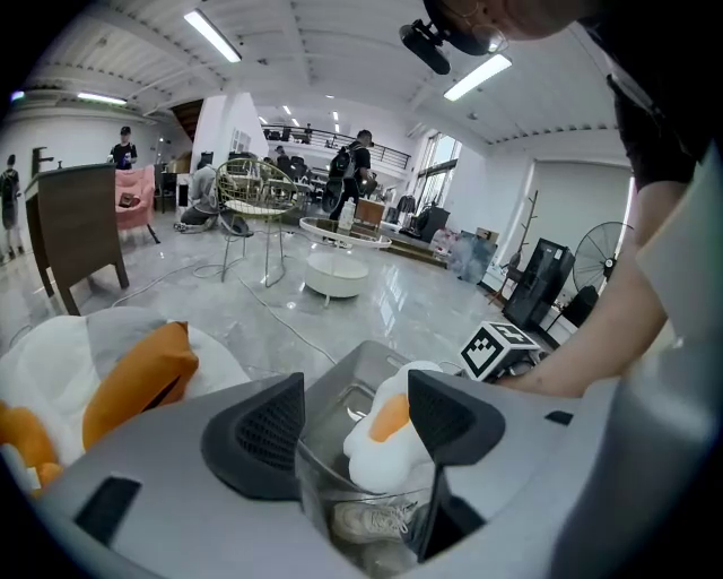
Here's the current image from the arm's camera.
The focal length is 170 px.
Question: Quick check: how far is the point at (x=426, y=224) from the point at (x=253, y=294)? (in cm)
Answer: 368.8 cm

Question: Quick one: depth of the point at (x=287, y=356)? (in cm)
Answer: 65.3 cm

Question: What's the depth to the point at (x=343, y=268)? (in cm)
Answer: 113.8 cm

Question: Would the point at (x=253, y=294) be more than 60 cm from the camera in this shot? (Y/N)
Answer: Y

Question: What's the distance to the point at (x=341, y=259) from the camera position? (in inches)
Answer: 50.4 in

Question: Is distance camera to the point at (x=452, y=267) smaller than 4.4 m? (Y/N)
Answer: Y

